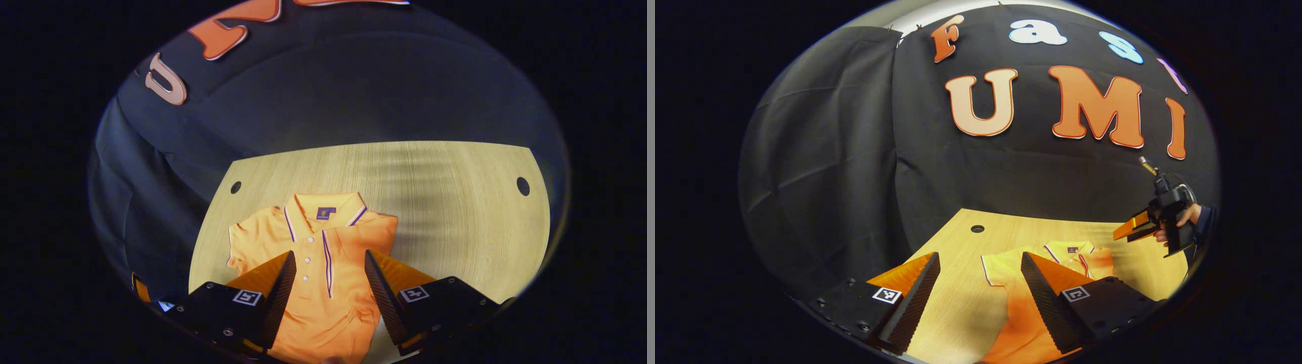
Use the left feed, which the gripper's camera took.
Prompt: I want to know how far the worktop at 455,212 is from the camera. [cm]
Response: It's 21.8 centimeters away.

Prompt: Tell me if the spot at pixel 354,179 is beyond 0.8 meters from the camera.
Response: no

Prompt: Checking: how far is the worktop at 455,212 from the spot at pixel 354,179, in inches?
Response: Roughly 8.7 inches in a straight line.

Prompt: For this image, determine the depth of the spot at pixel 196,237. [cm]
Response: The spot at pixel 196,237 sits about 72.0 centimeters away.

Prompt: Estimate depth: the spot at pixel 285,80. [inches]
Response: About 9.0 inches from the camera.

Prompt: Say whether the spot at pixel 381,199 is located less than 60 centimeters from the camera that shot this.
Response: yes

